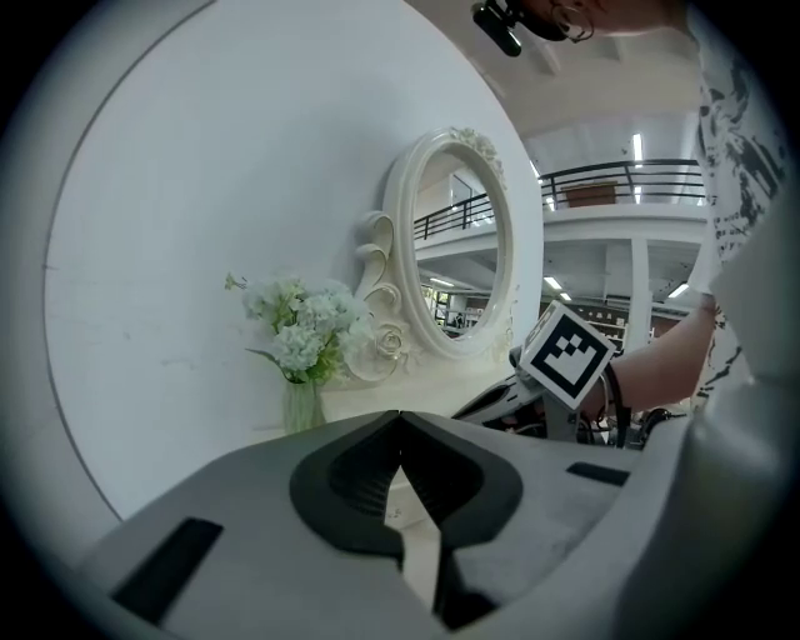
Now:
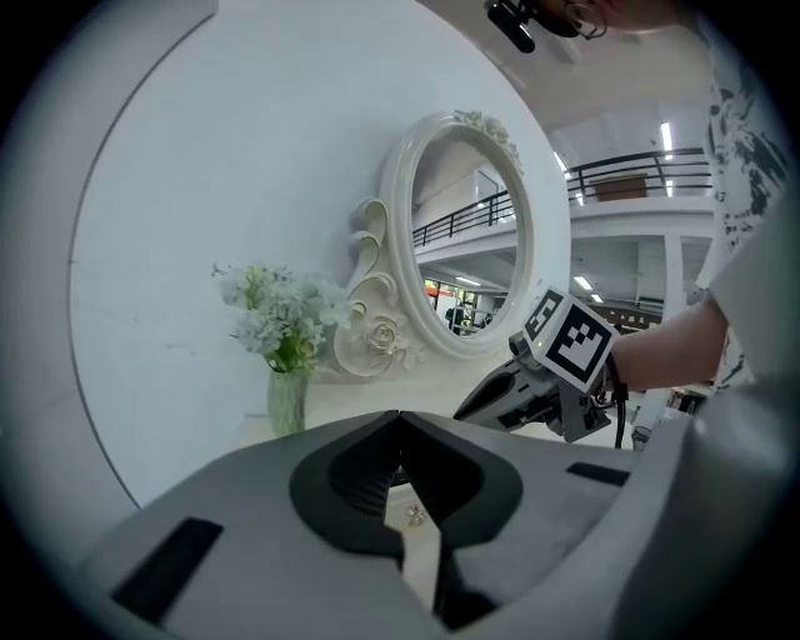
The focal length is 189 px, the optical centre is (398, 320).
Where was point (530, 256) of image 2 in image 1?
[510, 264]
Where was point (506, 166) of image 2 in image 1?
[491, 181]
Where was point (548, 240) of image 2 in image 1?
[524, 248]
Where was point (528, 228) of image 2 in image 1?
[508, 237]
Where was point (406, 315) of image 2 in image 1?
[408, 322]
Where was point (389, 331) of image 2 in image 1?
[395, 338]
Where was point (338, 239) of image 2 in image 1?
[343, 250]
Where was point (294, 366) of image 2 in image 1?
[318, 377]
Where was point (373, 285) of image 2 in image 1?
[380, 295]
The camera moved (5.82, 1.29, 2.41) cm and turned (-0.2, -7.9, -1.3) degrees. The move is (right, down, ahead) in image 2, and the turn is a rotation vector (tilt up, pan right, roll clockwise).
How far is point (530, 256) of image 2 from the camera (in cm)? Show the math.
Same point in image 1: (510, 264)
Lens distortion: too large to triangulate
Depth by eye ≈ 52.4 cm
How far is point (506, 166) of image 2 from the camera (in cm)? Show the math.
Same point in image 1: (491, 181)
Lens distortion: too large to triangulate
Depth by eye ≈ 45.1 cm
